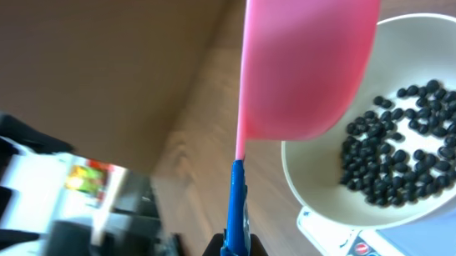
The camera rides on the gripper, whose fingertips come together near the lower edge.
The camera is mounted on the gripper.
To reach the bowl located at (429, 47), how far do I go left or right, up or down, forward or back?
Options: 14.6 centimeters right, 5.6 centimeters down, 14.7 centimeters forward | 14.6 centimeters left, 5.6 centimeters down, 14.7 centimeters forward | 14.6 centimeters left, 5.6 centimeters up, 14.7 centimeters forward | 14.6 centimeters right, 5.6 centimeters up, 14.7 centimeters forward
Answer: 14.6 centimeters right, 5.6 centimeters up, 14.7 centimeters forward
